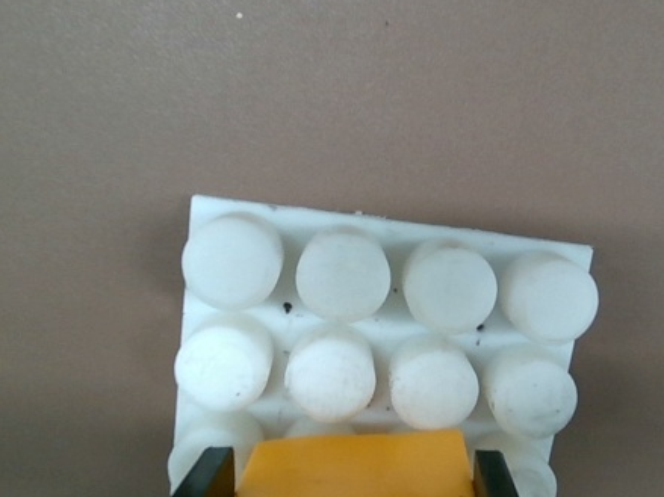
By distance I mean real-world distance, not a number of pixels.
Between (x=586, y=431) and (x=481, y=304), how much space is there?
0.077 metres

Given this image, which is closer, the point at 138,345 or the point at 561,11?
the point at 561,11

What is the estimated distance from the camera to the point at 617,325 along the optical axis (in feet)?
0.634

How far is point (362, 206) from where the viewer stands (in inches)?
7.36

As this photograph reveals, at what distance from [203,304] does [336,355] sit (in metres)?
0.045

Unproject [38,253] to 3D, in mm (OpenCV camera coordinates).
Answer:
(-91, 1, 191)

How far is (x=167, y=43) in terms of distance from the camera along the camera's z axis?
17.8cm

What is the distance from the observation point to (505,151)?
0.598ft

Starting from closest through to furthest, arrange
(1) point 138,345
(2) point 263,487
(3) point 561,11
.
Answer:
(2) point 263,487 < (3) point 561,11 < (1) point 138,345

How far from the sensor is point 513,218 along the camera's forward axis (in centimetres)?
18.7

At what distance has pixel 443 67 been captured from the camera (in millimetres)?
178

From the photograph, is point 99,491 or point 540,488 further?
point 99,491

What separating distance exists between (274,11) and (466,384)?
0.125 meters

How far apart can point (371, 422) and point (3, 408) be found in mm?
121

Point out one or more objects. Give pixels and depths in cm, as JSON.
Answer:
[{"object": "yellow block", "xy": [353, 479], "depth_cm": 14.6}]

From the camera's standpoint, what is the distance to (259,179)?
186 millimetres

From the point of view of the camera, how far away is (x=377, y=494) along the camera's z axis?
0.139m

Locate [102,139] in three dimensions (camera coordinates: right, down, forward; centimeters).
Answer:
(-6.9, -3.3, 18.4)
